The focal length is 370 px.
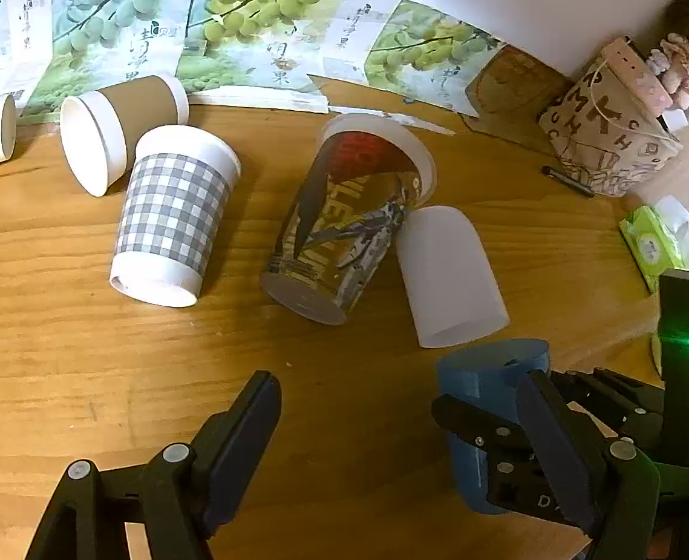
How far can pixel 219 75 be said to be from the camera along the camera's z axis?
308 mm

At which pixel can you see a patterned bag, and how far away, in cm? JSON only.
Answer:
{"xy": [606, 144], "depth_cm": 40.2}

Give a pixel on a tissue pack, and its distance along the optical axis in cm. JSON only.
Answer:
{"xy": [654, 243], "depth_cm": 41.1}

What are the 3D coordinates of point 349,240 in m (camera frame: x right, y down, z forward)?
(0.003, -0.021, 0.197)

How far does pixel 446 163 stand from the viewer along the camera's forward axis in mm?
364

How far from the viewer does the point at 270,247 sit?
251 millimetres

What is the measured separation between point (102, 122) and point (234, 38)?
0.705 feet

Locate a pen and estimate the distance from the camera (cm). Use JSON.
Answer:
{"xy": [567, 181], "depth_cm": 44.5}

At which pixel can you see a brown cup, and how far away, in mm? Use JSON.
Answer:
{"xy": [116, 134], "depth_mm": 184}

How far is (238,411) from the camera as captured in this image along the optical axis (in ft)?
0.29

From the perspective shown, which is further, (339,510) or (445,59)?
(445,59)

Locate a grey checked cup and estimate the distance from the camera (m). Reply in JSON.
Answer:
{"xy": [170, 217], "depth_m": 0.172}

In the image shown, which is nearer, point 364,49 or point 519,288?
point 519,288

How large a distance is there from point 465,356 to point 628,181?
527mm

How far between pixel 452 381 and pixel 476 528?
0.12 metres

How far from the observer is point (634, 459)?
57mm

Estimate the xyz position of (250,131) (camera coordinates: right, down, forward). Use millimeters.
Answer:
(-82, -124, 291)

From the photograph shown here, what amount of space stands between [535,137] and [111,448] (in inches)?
23.80

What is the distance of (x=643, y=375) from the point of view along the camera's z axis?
342 mm

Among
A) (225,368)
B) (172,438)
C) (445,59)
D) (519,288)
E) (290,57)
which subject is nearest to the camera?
(172,438)

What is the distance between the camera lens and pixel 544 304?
0.32 m

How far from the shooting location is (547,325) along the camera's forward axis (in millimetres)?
313

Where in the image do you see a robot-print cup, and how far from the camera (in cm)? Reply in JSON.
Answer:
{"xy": [346, 224], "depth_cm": 19.8}
